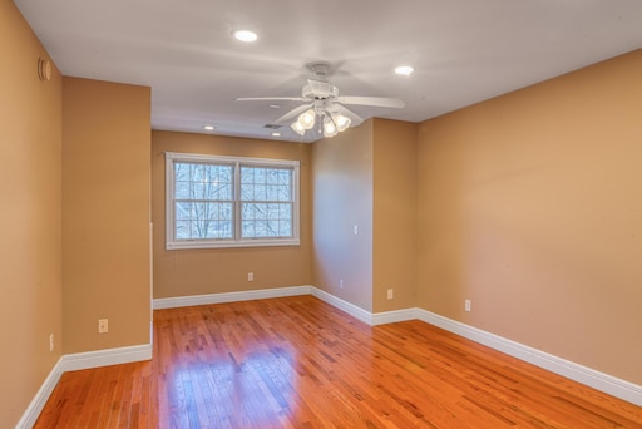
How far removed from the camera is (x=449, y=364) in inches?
132

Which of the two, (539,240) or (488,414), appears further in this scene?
(539,240)

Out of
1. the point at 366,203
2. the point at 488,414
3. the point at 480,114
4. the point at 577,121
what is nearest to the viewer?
the point at 488,414

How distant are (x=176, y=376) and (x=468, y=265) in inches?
123

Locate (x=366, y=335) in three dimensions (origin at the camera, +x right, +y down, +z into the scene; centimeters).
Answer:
(53, 139, 418)

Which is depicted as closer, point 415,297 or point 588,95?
point 588,95

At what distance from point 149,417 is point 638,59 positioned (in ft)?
14.1

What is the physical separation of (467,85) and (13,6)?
3.36 meters

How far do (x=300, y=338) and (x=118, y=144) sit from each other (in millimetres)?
2678

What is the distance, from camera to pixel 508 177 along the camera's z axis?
3.60 meters

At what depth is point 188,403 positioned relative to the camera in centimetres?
275

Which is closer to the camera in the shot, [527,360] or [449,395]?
[449,395]

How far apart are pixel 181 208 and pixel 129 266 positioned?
7.28ft

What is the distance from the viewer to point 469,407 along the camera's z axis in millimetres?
2596

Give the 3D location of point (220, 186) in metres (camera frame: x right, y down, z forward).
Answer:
(-1.58, -0.44, 5.90)

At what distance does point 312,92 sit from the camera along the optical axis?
9.04ft

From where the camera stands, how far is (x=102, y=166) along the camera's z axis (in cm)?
343

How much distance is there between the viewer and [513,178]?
11.6 ft

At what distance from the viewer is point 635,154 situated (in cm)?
261

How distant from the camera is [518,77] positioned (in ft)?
10.4

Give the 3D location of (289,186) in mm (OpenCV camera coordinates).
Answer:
(-537, -481, 6343)

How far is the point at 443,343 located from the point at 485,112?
252cm

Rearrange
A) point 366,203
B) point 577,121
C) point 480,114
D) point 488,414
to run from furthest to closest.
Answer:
point 366,203, point 480,114, point 577,121, point 488,414
